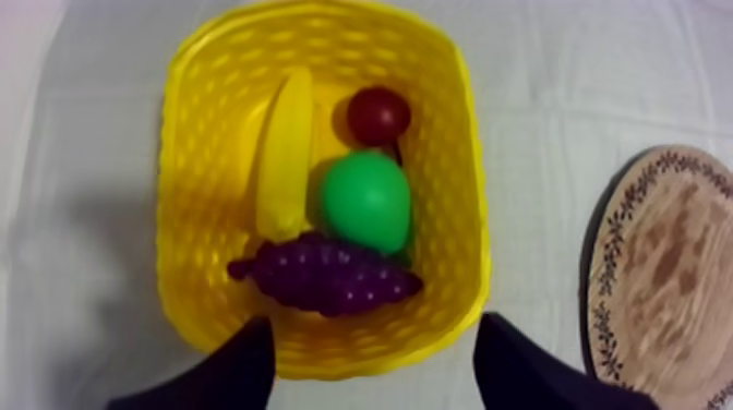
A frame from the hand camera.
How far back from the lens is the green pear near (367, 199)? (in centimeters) 27.8 centimeters
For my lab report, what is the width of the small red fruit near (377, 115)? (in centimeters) 4.7 centimeters
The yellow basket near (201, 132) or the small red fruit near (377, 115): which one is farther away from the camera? The small red fruit
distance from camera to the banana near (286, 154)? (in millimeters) 304 millimeters
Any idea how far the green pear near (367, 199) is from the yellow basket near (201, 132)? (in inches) 4.7 inches
